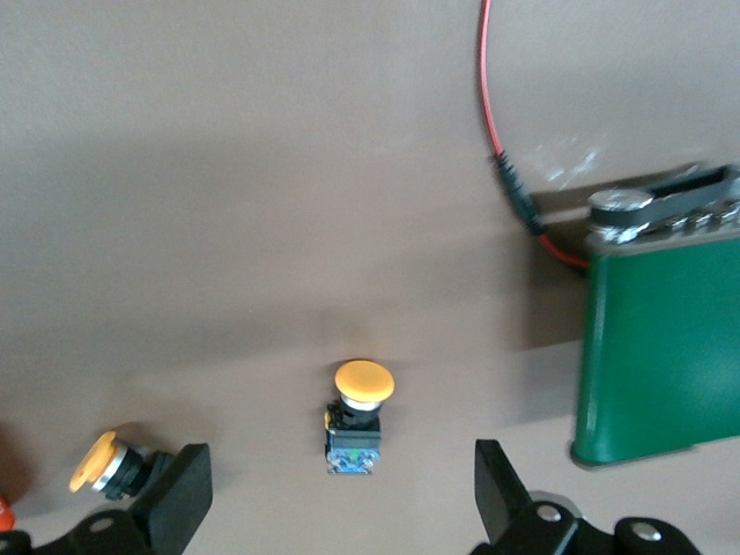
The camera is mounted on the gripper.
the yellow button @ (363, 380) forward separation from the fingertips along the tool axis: 13 centimeters.
